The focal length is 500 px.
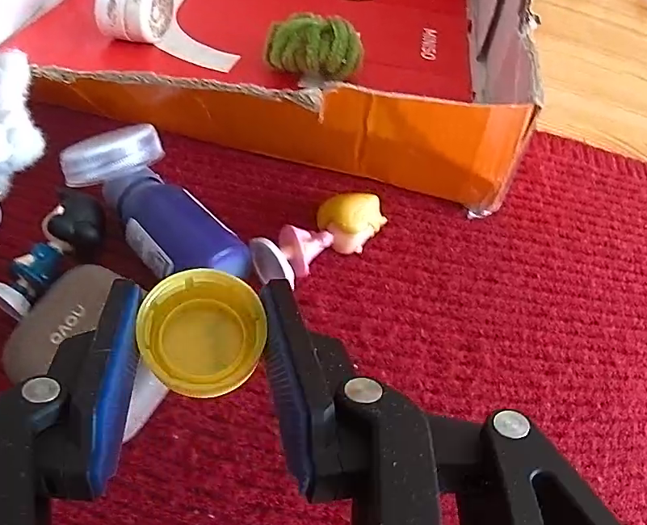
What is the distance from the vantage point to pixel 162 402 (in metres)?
0.14

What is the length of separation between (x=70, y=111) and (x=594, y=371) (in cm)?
24.9

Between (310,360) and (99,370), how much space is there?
4.0cm

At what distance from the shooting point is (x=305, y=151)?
0.616ft

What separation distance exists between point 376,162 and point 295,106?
45 millimetres

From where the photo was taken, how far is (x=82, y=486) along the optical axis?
66 millimetres

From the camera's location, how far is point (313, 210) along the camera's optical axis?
7.46 inches

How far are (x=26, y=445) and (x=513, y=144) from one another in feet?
0.54

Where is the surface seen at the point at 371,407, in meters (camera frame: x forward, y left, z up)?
(0.084, -0.009, -0.025)

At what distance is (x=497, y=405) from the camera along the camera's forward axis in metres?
0.16

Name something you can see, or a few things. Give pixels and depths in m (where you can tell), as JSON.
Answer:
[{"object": "red knit mat", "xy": [564, 340], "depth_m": 0.171}, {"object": "wooden table", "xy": [620, 56]}, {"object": "blonde doll", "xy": [331, 223], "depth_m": 0.172}, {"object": "yellow cap", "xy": [201, 331], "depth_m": 0.120}, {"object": "dark-haired figurine", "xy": [60, 246], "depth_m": 0.155}, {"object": "orange cardboard tray", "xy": [404, 145], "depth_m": 0.168}]

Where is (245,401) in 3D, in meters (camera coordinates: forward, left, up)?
(0.148, 0.022, -0.043)

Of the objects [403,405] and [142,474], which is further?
[142,474]

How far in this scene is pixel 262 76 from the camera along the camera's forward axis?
0.23 metres

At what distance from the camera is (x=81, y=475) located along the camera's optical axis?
2.59 inches

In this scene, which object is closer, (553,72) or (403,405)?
(403,405)

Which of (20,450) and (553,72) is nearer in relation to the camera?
(20,450)

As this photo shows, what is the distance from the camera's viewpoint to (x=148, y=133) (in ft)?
0.55
